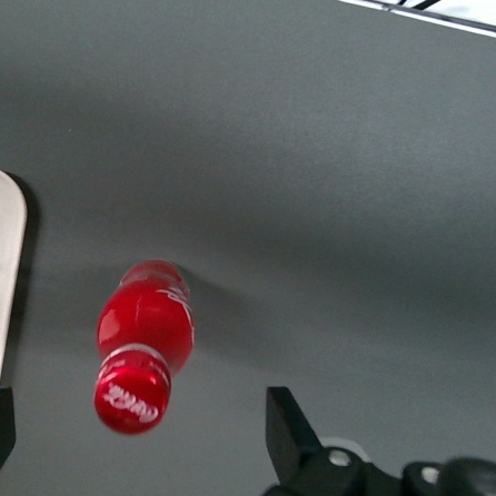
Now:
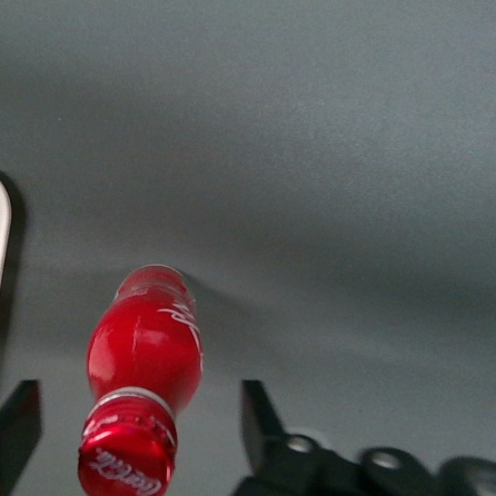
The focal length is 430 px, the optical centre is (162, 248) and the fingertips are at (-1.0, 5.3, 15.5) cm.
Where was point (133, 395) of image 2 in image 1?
[136, 349]
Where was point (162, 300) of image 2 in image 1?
[160, 284]
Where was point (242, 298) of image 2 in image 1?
[233, 288]
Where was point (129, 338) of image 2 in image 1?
[132, 311]
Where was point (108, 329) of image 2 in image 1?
[115, 306]
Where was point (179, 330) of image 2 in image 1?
[174, 307]
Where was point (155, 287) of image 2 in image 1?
[154, 275]
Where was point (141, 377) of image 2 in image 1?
[143, 337]
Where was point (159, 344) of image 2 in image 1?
[157, 315]
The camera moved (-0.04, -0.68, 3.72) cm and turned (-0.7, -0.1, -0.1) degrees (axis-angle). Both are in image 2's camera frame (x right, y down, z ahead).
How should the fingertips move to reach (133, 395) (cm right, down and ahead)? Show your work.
Match in image 1: (136, 349)
Lens distortion: small
With the camera's turn undone = (136, 349) rotated by (0.7, 0.1, 0.1) degrees = (137, 343)
Shift in y = 343 - 395 = -52 px
Pixels from centre = 343 - 248 = 95 px
Depth = (focal length × move down - pixels from centre × move ahead) / shift = (430 × (-0.68) - 95 × 3.72) / (-52) = (-292.4 - 353.4) / (-52) = -645.8 / (-52) = 12.4 cm
Right of the camera = (x - centre x) × depth / focal length = (133 - 162) × 12.4 / 430 = -0.8 cm
Down from the camera = (y - centre y) × depth / focal length = (395 - 248) × 12.4 / 430 = 4.2 cm
From the fingertips = (right, down, depth) - fingertips = (-0.8, 4.2, 12.4) - (-1.0, 5.3, 15.5) = (0.2, -1.1, -3.1) cm
Between the fingers? maybe
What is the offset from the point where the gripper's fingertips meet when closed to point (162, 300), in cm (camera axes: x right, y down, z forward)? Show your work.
Match in image 1: (160, 284)
Lens distortion: small
With the camera's turn undone = (160, 284) rotated by (0.7, 0.1, 0.1) degrees = (161, 279)
Shift in y = 279 - 300 = -21 px
Pixels from centre = 279 - 248 = 31 px
Depth = (focal length × move down - pixels from centre × move ahead) / shift = (430 × (-0.68) - 31 × 3.72) / (-21) = (-292.4 - 115.32) / (-21) = -407.72 / (-21) = 19.4 cm
Right of the camera = (x - centre x) × depth / focal length = (162 - 162) × 19.4 / 430 = 0.0 cm
Down from the camera = (y - centre y) × depth / focal length = (300 - 248) × 19.4 / 430 = 2.3 cm
From the fingertips = (right, down, depth) - fingertips = (0.0, 2.3, 19.4) - (-1.0, 5.3, 15.5) = (1.0, -3.0, 3.9) cm
Between the fingers? no
